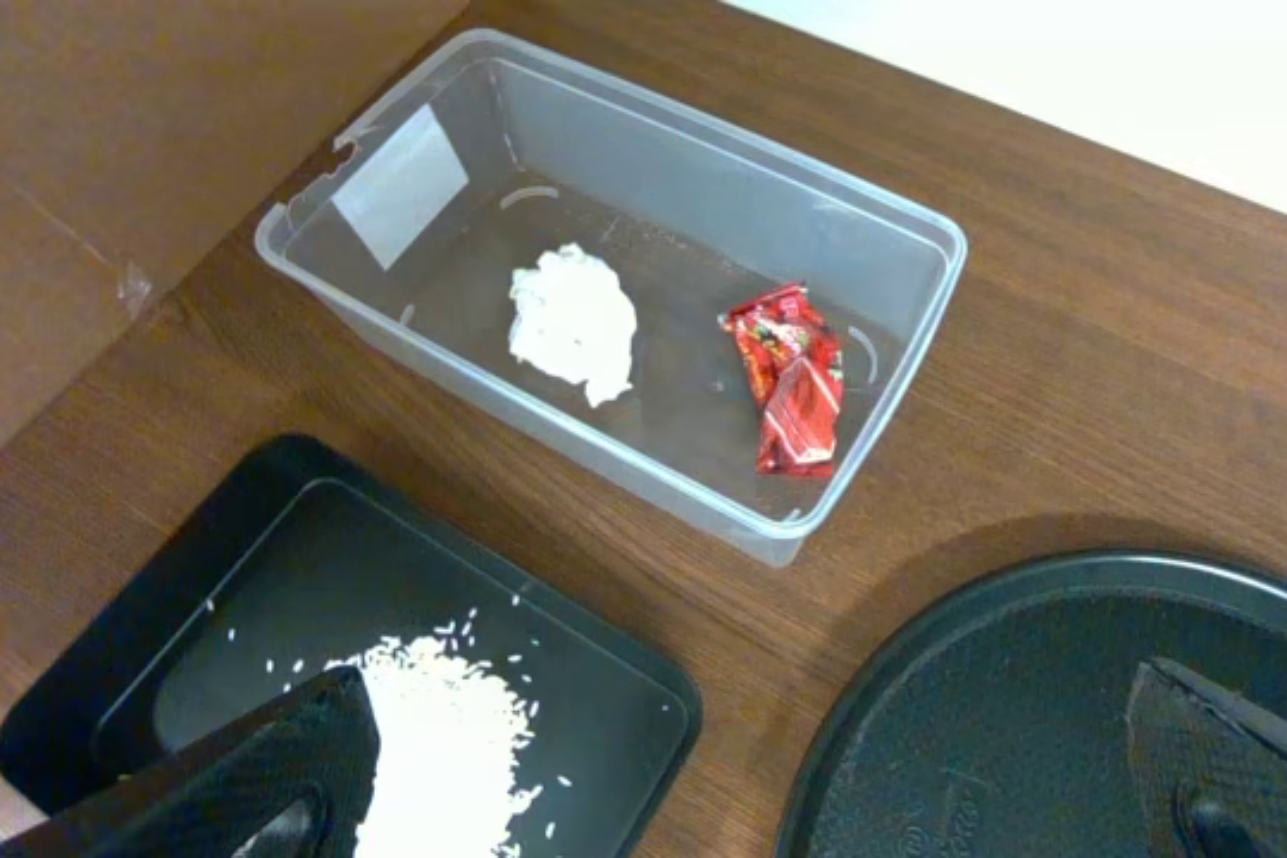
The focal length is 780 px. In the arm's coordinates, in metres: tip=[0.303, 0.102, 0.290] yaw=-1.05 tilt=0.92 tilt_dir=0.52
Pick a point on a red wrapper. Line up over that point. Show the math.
Red wrapper: pixel (785, 337)
Spot straight below the gripper: (757, 784)
Gap right in the picture: about 0.013 m
Gap up in the picture: about 0.224 m
Picture right, in the arm's axes = (cos(yaw), sin(yaw)) = (cos(-1.05), sin(-1.05)) = (0.498, -0.867)
Picture up, in the arm's axes = (-sin(yaw), cos(yaw)) = (0.867, 0.498)
Move = gap right * picture right + gap up * picture up = 0.013 * (0.498, -0.867) + 0.224 * (0.867, 0.498) = (0.201, 0.100) m
Target = tip + move = (0.303, 0.102) + (0.201, 0.100) = (0.504, 0.202) m
Distance to move = sqrt(0.201^2 + 0.100^2) = 0.225 m
Lined up already (within 0.02 m)? 0.225 >= 0.02, so no
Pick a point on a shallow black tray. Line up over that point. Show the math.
Shallow black tray: pixel (308, 561)
Spot straight below the gripper: (757, 784)
Gap right in the picture: about -0.235 m
Gap up in the picture: about 0.103 m
Picture right, in the arm's axes = (cos(yaw), sin(yaw)) = (cos(-1.05), sin(-1.05)) = (0.498, -0.867)
Picture up, in the arm's axes = (-sin(yaw), cos(yaw)) = (0.867, 0.498)
Move = gap right * picture right + gap up * picture up = -0.235 * (0.498, -0.867) + 0.103 * (0.867, 0.498) = (-0.028, 0.255) m
Target = tip + move = (0.303, 0.102) + (-0.028, 0.255) = (0.275, 0.357) m
Distance to move = sqrt((-0.028)^2 + 0.255^2) = 0.257 m
Lined up already (within 0.02 m)? 0.257 >= 0.02, so no
